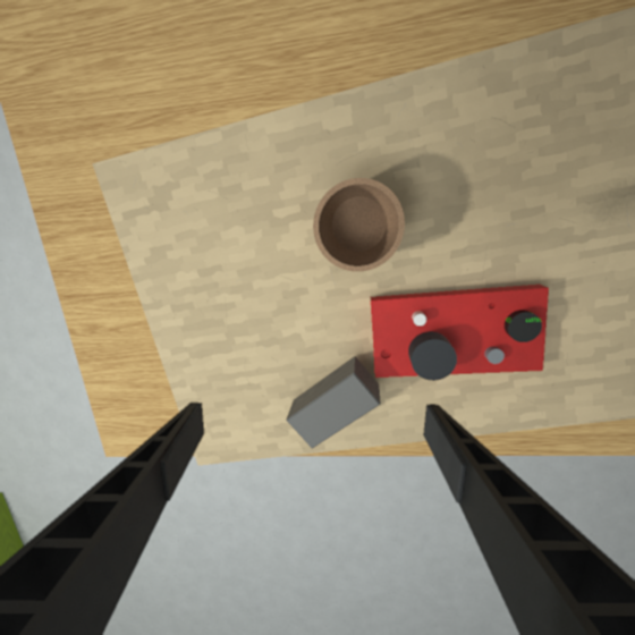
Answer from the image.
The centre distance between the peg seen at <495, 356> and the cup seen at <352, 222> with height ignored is 17.7 centimetres.
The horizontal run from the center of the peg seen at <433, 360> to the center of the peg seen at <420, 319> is 3.7 centimetres.
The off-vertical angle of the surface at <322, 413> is 90 degrees.
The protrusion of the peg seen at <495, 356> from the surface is 0.9 centimetres.
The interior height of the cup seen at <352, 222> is 5.0 centimetres.
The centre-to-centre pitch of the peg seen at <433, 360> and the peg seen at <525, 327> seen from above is 8.5 centimetres.
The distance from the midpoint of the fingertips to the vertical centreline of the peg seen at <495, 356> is 15.1 centimetres.
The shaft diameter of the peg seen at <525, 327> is 2.9 centimetres.
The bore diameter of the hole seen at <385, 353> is 1.0 centimetres.
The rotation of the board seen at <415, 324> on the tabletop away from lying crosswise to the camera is 6 degrees.
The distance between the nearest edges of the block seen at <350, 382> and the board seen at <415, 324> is 0.6 centimetres.
